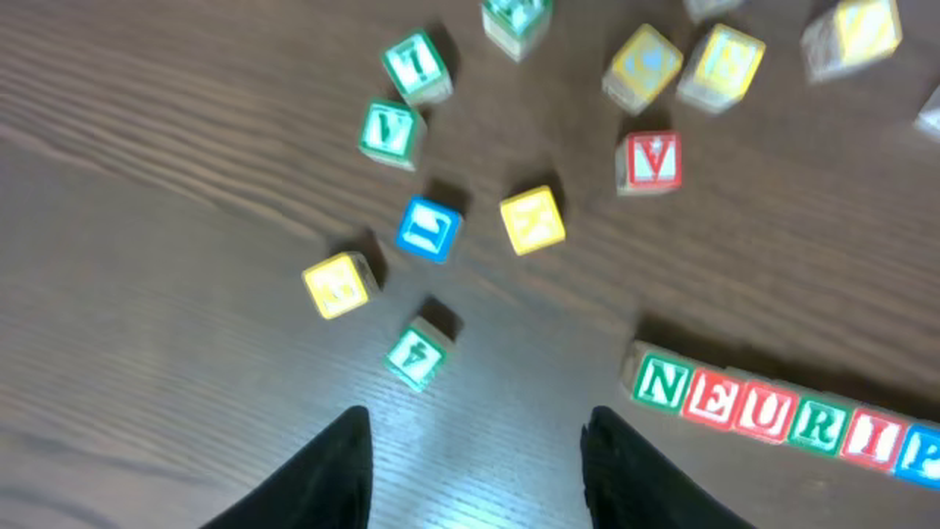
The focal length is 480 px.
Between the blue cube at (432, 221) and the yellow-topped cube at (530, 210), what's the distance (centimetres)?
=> roughly 5.7 cm
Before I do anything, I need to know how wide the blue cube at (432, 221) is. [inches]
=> 1.2 in, roughly.
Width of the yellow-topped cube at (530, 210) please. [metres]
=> roughly 0.031 m
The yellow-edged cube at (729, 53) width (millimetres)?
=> Around 34 mm, I'd say.
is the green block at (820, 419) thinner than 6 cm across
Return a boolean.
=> true
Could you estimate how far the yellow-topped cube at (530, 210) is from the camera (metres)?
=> 0.274 m from the camera.
